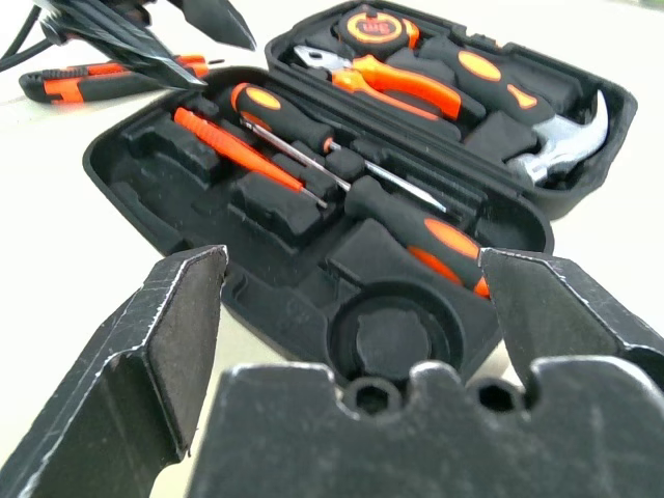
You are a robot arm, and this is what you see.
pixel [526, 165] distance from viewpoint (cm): 23
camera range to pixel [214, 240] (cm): 22
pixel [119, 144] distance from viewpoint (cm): 25
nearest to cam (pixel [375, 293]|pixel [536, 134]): pixel [375, 293]
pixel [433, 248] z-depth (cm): 20
